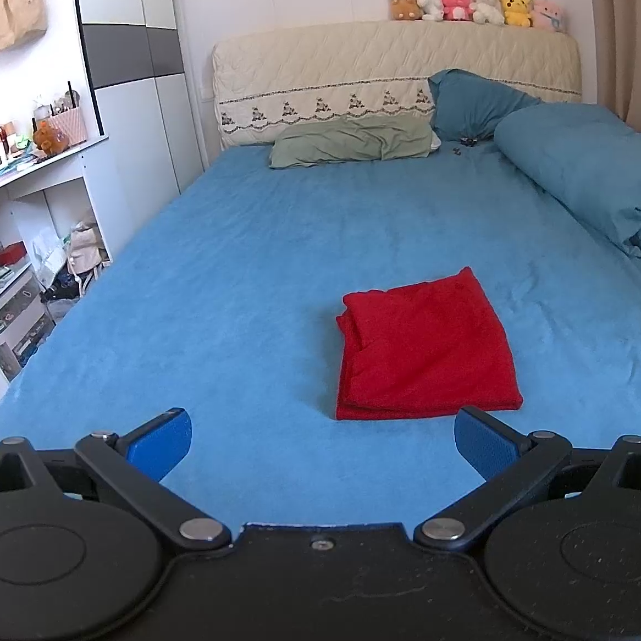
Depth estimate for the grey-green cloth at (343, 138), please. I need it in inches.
roughly 55.8 inches

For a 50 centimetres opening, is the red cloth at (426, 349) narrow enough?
yes

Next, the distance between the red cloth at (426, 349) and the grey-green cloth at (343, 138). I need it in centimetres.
roughly 114.7 centimetres

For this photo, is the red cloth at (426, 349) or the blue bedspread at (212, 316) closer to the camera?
the red cloth

